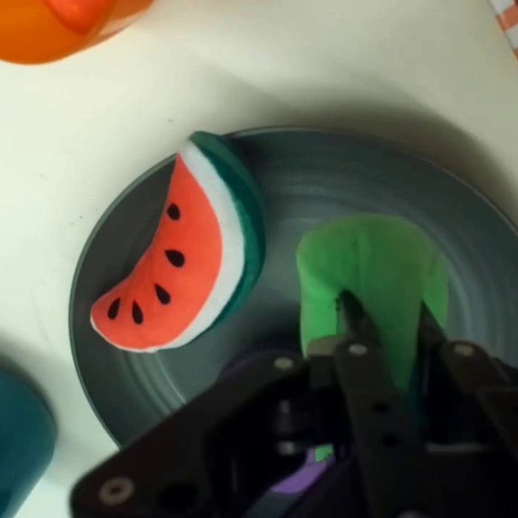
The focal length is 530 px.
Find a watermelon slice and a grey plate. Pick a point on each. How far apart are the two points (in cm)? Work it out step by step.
Watermelon slice: pixel (190, 281), depth ≈ 23.0 cm
Grey plate: pixel (327, 173), depth ≈ 24.5 cm
Gap in the image plane ≈ 7.9 cm
Depth gap = 24.5 - 23.0 = 1.5 cm
Total distance = √(gap in the image plane² + depth gap²) = √(7.9² + 1.5²) = 8.0 cm
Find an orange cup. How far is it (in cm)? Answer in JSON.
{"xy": [24, 31], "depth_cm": 19.7}
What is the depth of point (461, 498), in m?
0.085
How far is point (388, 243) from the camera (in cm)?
15.0
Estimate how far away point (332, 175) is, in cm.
24.6
